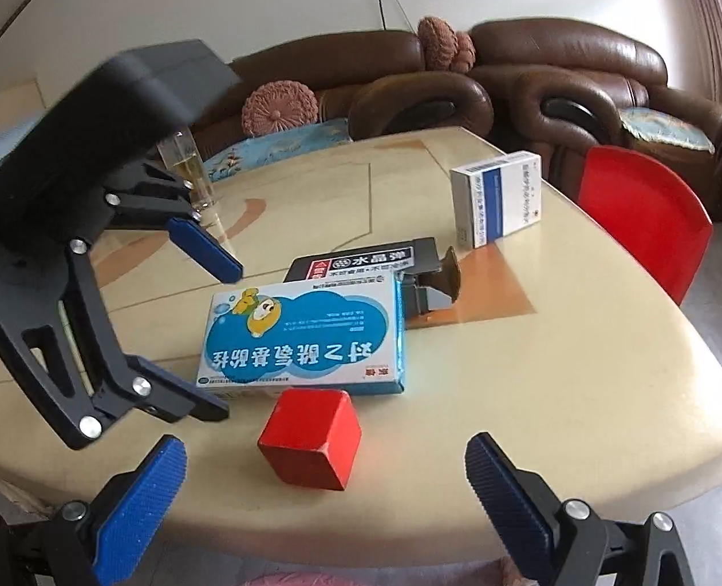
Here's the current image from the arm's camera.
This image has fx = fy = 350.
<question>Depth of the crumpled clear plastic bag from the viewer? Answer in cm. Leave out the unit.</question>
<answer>not visible</answer>
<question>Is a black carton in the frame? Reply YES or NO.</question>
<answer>YES</answer>
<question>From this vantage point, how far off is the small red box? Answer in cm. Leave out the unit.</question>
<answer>11.4</answer>
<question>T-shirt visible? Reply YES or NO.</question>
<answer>NO</answer>
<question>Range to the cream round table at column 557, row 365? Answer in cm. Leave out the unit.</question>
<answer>16.0</answer>
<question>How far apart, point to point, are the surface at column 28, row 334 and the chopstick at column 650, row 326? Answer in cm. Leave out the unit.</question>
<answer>chopstick not found</answer>
